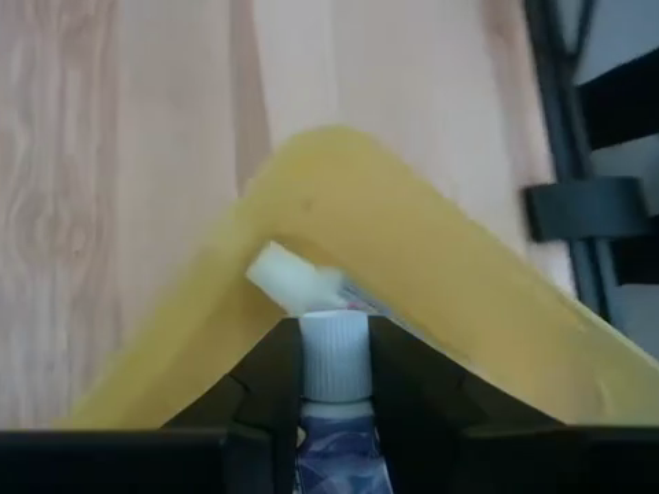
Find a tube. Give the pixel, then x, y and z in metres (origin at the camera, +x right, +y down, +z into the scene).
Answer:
(334, 362), at (0.001, 0.024, 0.091)

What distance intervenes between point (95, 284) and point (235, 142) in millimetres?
75

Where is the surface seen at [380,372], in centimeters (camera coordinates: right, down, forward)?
(1.0, 2.5, 8.8)

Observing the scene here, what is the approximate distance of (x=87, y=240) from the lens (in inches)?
5.98

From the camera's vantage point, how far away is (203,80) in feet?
0.575

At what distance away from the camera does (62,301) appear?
0.479 feet

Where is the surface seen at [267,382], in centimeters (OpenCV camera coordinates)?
(-1.0, 2.2, 7.0)

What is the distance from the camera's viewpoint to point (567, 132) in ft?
0.717

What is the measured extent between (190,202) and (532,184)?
5.90 inches

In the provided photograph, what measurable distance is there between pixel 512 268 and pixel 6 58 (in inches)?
8.54

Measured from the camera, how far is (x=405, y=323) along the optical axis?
17.8 cm

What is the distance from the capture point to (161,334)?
0.500ft

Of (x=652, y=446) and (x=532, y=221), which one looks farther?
(x=532, y=221)

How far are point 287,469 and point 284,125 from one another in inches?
5.56

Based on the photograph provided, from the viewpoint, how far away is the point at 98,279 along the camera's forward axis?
0.493 ft

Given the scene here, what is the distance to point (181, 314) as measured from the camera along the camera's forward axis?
0.155 m

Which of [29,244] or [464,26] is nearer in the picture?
[29,244]

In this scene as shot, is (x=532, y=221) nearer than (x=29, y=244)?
No
